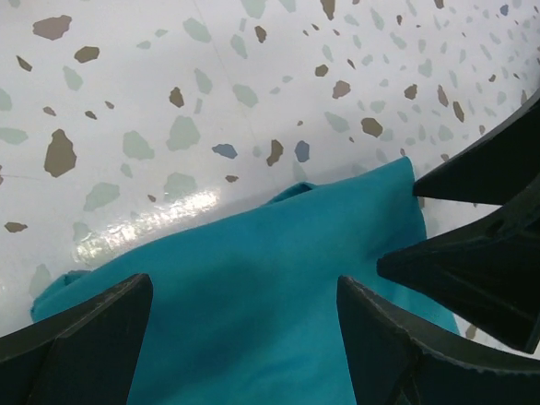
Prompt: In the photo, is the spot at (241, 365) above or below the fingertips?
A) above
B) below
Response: B)

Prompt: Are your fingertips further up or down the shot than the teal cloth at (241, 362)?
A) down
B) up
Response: B)

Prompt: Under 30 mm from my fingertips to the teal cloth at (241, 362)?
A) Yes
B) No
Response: B)

